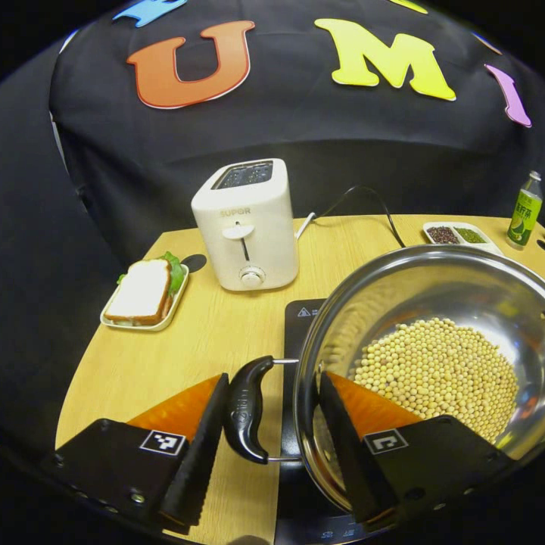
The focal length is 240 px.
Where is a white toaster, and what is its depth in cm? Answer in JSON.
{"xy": [241, 199], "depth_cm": 25.3}
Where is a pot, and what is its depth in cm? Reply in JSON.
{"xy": [430, 281], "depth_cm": 18.6}
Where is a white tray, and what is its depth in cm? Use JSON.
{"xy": [107, 322], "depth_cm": 30.3}
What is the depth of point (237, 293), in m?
0.35
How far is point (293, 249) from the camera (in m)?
0.32
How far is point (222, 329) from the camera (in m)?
0.30
